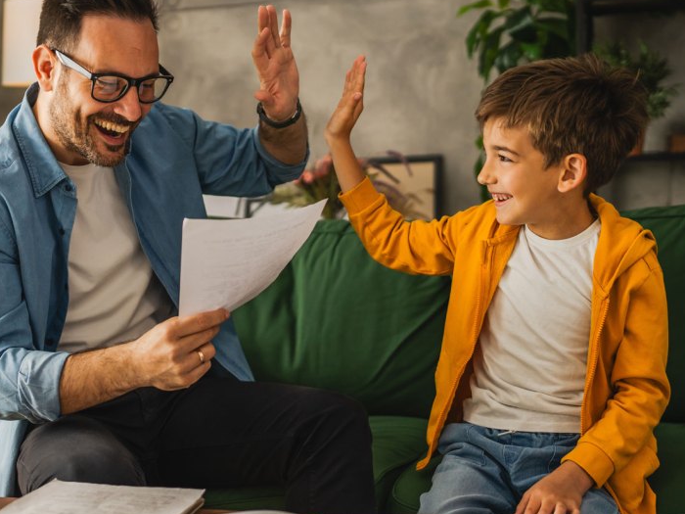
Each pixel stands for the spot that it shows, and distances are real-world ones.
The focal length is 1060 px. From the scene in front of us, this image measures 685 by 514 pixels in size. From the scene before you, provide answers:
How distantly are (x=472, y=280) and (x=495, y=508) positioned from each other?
41 centimetres

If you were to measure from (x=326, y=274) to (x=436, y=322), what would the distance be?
10.5 inches

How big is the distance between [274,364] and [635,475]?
87 centimetres

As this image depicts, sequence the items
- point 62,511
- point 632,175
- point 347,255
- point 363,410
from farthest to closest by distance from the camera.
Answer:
point 632,175, point 347,255, point 363,410, point 62,511

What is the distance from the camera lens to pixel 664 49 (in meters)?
3.58

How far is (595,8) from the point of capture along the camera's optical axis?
3465mm

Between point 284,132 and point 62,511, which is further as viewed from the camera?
point 284,132

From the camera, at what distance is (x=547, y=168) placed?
5.74 ft

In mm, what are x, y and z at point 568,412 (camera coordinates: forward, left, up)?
(1728, -365, -252)

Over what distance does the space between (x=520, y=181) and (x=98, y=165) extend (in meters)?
0.70

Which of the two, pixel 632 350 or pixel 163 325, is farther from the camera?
pixel 632 350

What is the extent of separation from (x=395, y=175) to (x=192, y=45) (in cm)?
92

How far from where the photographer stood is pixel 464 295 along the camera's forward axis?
1.84 m

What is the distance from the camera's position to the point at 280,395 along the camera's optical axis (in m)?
1.71

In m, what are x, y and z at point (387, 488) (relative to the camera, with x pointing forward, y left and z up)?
(1.78, -0.07, -0.39)

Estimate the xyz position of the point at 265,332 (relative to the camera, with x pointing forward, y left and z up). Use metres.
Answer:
(2.29, 0.17, -0.16)

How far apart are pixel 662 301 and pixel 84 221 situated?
957mm

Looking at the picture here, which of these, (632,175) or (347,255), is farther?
(632,175)

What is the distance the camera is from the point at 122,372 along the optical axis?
4.75ft

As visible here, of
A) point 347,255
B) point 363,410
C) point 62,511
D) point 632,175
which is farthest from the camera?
point 632,175

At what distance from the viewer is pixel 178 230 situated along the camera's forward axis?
6.08 ft

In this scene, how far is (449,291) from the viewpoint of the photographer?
2.21 m

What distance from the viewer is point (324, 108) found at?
3850 mm
